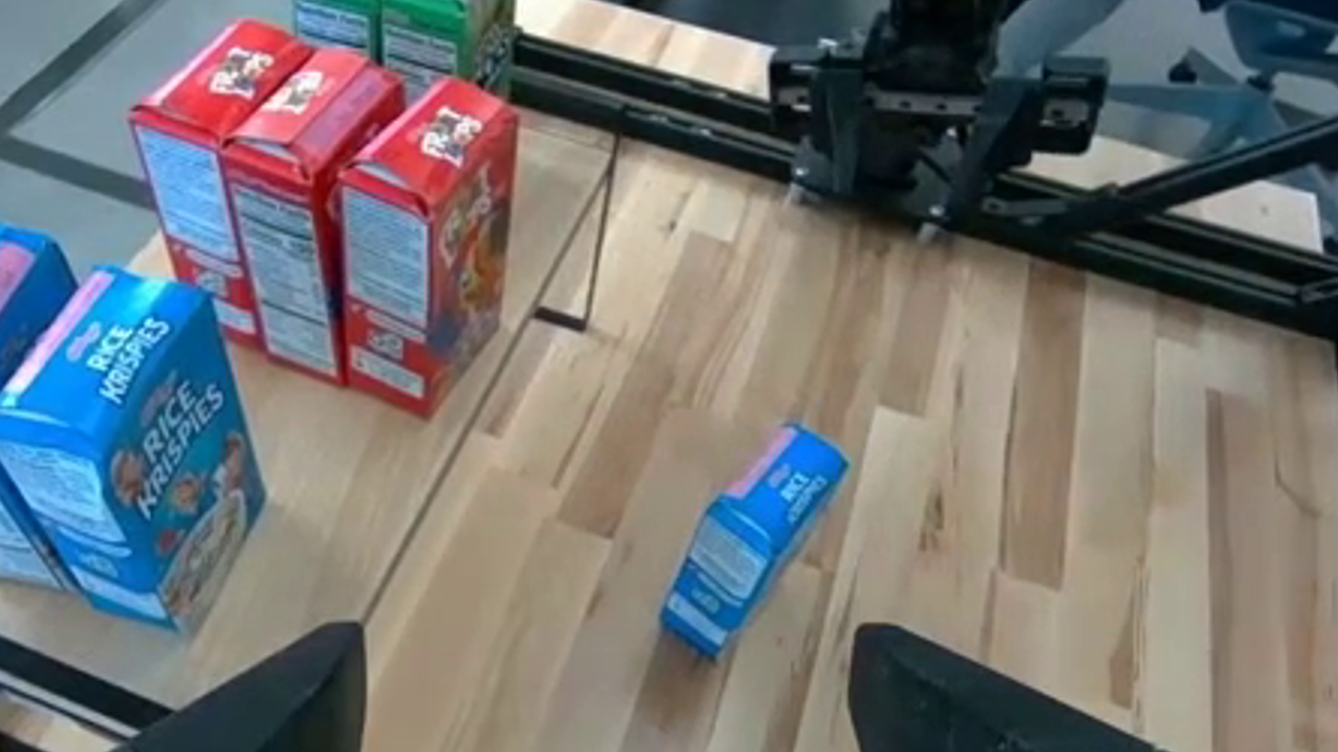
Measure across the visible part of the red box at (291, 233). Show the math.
Actual size ≈ 13.2 cm
Opposite edges: (267, 350), (330, 49)
Apparent size = sqrt((330 - 267)^2 + (350 - 49)^2) = 308 px
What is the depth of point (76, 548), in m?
0.336
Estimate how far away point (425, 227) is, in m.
0.354
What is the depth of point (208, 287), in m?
0.435
